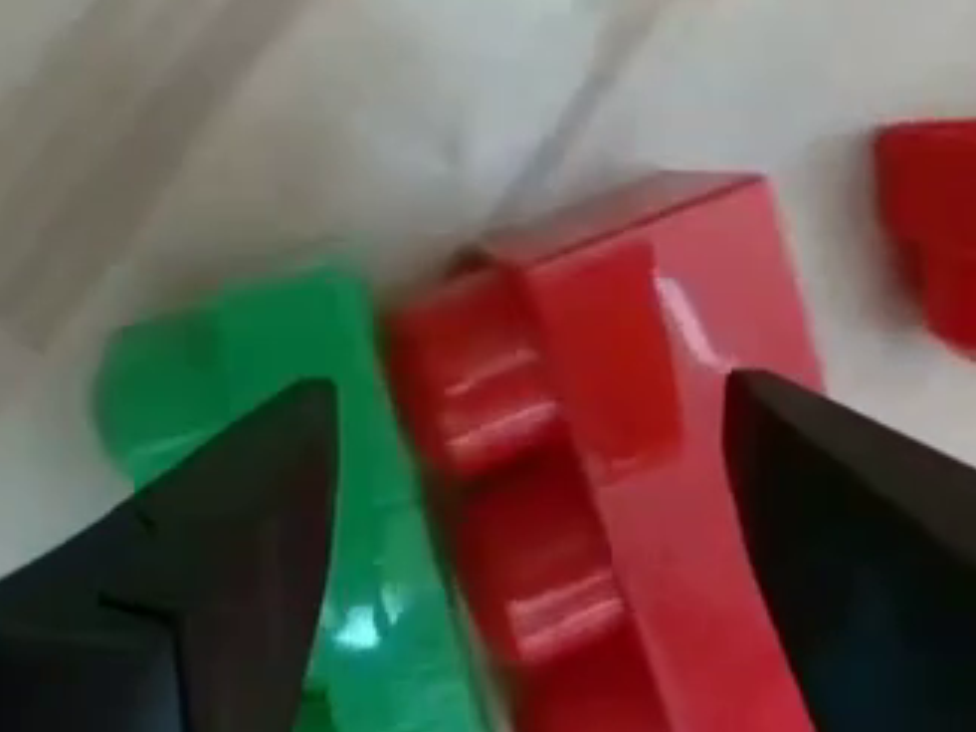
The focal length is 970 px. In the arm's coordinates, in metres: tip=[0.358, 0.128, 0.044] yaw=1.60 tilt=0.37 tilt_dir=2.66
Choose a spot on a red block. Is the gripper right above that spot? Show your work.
Red block: at (616, 485)
Spot straight below the gripper: (477, 379)
Gap right in the picture ≈ 0.020 m
Gap up in the picture ≈ -0.015 m
Picture right, in the arm's axes = (cos(yaw), sin(yaw)) = (cos(1.60), sin(1.60)) = (-0.029, 1.000)
Picture up, in the arm's axes = (-sin(yaw), cos(yaw)) = (-1.000, -0.029)
Move = gap right × picture right + gap up × picture up = 0.020 × (-0.029, 1.000) + (-0.015) × (-1.000, -0.029) = (0.014, 0.020) m
Target = tip + move = (0.358, 0.128) + (0.014, 0.020) = (0.372, 0.148) m
Distance to move = √(0.014² + 0.020²) = 0.024 m
Lined up (within 0.02 m)? 0.024 ≥ 0.02, so no
